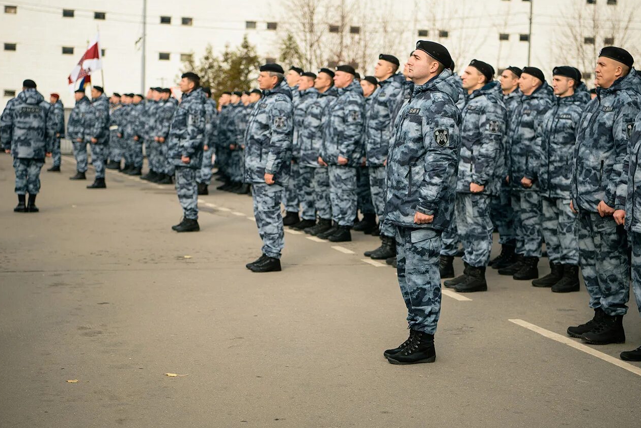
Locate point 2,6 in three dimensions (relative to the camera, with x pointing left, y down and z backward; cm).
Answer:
(1786, -1166, -4809)

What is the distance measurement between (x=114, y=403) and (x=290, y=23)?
44821 mm

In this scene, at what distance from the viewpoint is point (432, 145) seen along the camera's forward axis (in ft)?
19.1

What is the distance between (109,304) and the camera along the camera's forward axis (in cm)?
755

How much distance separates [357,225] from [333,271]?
3.90 metres

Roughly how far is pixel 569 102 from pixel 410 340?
4.22 metres

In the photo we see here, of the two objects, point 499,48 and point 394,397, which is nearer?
point 394,397

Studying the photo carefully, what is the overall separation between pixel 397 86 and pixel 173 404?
24.2ft

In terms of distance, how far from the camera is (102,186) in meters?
19.7

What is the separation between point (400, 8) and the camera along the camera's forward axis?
168ft

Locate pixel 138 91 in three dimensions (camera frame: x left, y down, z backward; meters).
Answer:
(10.95, -7.35, -51.41)

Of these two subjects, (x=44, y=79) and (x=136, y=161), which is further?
(x=44, y=79)

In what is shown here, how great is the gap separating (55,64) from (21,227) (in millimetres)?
39381

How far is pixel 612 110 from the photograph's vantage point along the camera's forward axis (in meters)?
6.67

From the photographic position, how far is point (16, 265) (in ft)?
31.0

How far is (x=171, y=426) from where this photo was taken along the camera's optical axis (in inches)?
178

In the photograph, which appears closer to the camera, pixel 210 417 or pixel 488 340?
pixel 210 417

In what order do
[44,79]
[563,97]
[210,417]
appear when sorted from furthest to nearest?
[44,79] → [563,97] → [210,417]

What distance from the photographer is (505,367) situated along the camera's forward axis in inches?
228

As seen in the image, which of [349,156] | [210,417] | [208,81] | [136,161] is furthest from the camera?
[208,81]

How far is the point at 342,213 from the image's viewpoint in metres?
12.0

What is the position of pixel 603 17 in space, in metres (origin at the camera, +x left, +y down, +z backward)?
(-17.51, -12.14, -52.20)

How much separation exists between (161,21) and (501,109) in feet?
146
